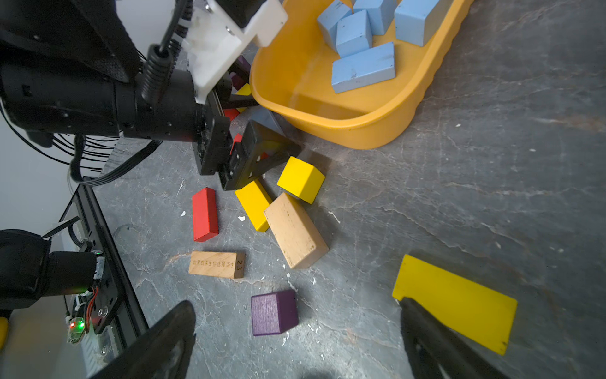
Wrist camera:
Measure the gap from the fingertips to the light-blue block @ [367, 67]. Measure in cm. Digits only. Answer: 20.7
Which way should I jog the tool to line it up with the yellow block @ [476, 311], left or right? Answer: right
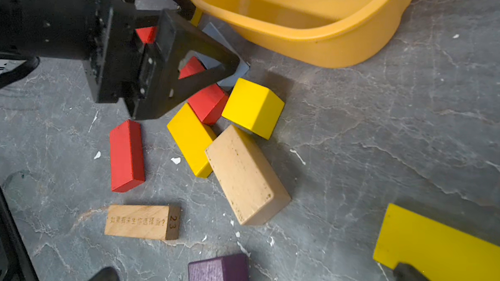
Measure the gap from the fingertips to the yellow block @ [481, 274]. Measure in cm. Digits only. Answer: 11.1
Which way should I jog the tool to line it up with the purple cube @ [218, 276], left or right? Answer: left
